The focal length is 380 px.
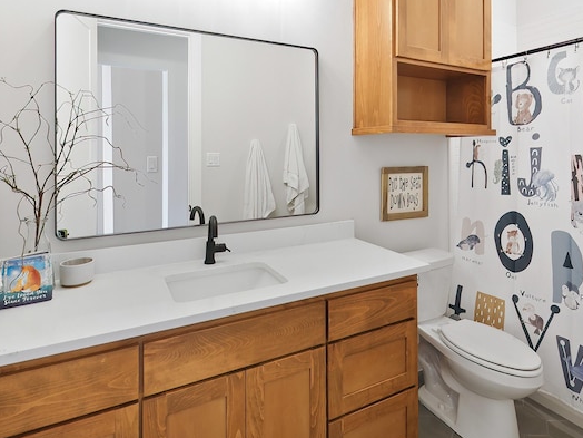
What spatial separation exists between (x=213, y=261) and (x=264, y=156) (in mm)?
543

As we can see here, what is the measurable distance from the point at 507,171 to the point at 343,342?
4.65ft

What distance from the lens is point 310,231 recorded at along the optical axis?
1863 mm

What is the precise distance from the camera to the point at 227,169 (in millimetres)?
1670

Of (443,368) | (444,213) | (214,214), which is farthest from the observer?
(444,213)

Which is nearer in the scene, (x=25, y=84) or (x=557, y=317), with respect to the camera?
(x=25, y=84)

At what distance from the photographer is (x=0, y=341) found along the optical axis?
88cm

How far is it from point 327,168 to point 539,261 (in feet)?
3.92

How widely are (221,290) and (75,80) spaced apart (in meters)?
0.93

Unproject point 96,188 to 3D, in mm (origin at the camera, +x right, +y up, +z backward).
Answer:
(-731, 112, -1429)

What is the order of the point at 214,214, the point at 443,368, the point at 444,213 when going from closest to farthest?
the point at 214,214 → the point at 443,368 → the point at 444,213

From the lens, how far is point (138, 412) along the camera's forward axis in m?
0.99

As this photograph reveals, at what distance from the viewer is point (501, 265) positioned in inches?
84.0

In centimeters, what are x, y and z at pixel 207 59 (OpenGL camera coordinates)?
(-35, 66, -159)

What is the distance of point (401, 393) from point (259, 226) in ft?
3.01

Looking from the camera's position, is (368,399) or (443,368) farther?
(443,368)

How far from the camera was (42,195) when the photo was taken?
51.9 inches

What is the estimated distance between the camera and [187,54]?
155 cm

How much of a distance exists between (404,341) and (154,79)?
1.42 m

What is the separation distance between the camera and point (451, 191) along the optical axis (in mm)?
2347

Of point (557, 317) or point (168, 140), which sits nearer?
point (168, 140)

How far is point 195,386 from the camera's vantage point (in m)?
1.06

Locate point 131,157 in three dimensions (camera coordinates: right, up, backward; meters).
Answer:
(-0.62, 0.24, -1.48)
